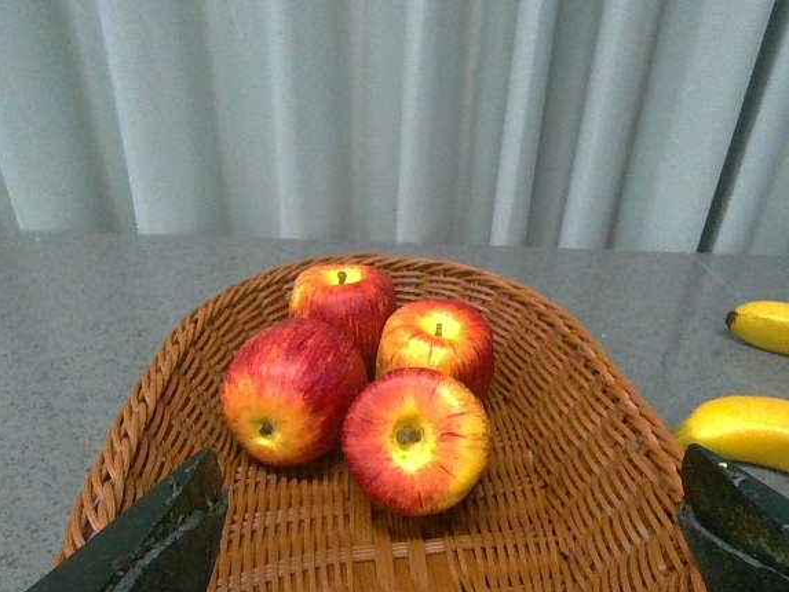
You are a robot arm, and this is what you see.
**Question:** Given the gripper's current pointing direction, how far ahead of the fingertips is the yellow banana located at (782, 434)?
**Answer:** 160 millimeters more.

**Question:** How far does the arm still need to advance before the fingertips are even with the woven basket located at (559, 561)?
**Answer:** 86 millimeters.

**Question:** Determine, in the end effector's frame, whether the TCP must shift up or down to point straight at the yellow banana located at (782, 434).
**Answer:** In the gripper's frame, the vertical direction toward the yellow banana located at (782, 434) is down.

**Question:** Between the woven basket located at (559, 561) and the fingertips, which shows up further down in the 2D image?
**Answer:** The woven basket located at (559, 561) is further down in the 2D image.

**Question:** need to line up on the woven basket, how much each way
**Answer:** Shift 67 millimeters to the right and 141 millimeters down.

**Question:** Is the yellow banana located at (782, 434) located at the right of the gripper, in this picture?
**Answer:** Yes.

